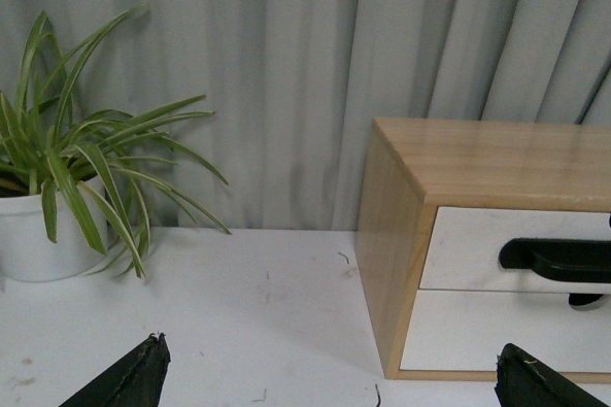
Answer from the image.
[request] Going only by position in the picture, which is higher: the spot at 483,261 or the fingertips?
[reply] the spot at 483,261
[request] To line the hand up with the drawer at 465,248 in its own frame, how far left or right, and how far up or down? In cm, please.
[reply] 13.8 right; 9.8 down
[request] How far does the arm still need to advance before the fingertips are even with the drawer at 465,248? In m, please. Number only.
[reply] 0.220
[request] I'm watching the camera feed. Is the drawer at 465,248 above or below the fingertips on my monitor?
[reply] above
